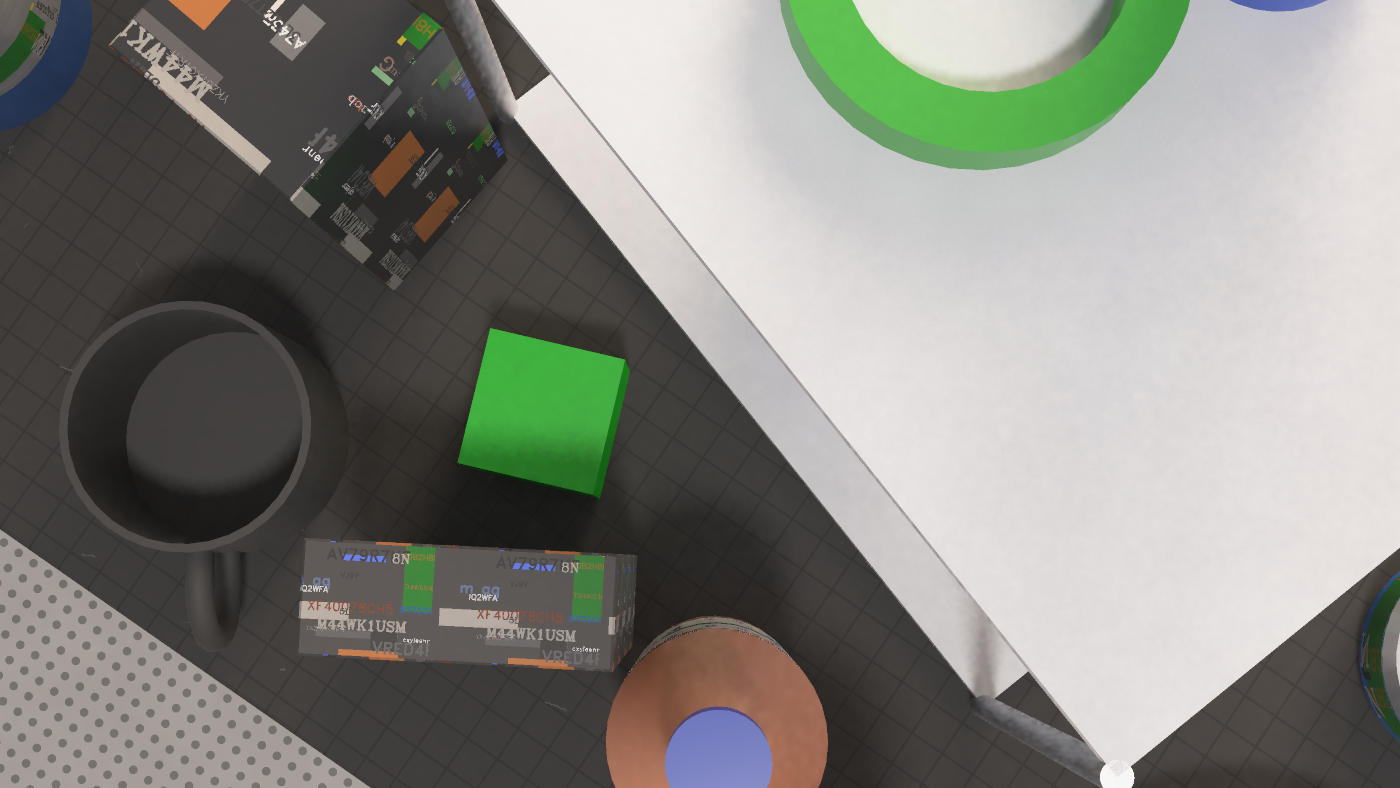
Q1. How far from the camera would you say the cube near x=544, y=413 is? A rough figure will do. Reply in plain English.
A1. The depth is 743 millimetres.

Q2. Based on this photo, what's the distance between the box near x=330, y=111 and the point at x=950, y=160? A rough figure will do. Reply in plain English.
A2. roughly 190 millimetres

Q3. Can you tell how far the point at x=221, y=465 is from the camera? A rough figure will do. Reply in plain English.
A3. Approximately 789 millimetres.

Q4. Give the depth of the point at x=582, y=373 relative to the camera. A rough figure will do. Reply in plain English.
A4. About 744 millimetres.

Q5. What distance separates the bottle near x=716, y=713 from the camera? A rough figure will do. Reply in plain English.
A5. The depth is 564 millimetres.

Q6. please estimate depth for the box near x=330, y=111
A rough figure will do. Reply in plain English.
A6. The depth is 600 millimetres.

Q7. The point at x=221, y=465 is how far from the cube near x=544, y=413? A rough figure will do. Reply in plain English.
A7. Roughly 139 millimetres in a straight line.

